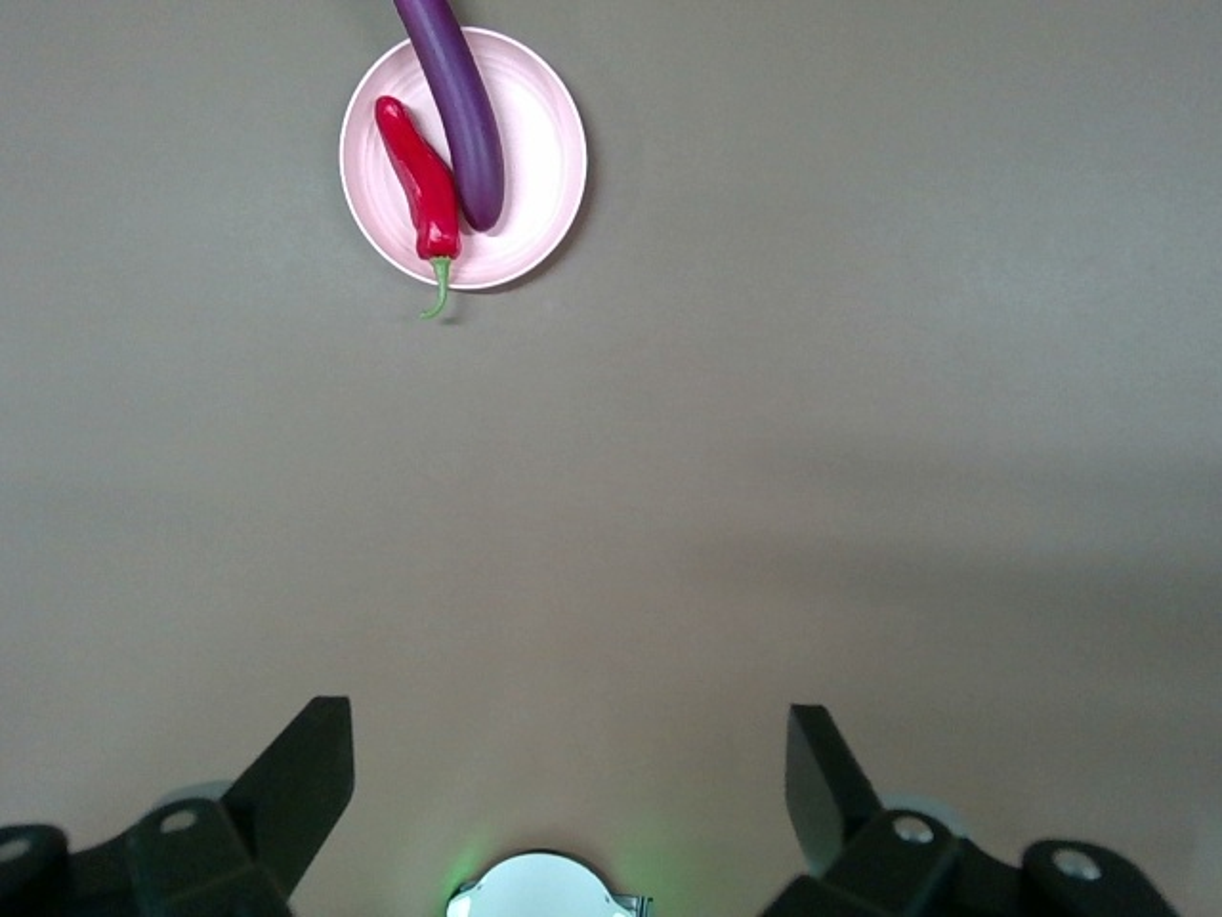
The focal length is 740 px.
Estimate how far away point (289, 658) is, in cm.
69.5
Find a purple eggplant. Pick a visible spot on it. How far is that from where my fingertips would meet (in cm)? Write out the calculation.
Where the fingertips would meet: at (570, 746), depth ≈ 16.4 cm
Purple eggplant: at (478, 157), depth ≈ 56.3 cm
Ahead = object depth − fingertip depth = 56.3 − 16.4 = 39.9 cm
Right of the fingertips ≈ -9.6 cm
Down from the fingertips ≈ -29.8 cm
Straight-line distance = √(ahead² + right² + down²) = √(39.9² + (-9.6)² + (-29.8)²) = 50.7 cm
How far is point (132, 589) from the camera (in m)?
0.69
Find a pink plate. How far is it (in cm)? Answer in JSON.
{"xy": [531, 104], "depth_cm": 58.7}
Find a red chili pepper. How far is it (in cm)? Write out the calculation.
Pixel: (426, 180)
Edge pixels: (403, 105), (448, 288)
Span in pixels = √((448 − 403)² + (288 − 105)²) = 188 px
Actual span ≈ 14.4 cm
Depth = focal length × actual span ÷ span in pixels = 740 × 14.4 ÷ 188 = 56.7 cm
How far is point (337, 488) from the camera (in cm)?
66.3
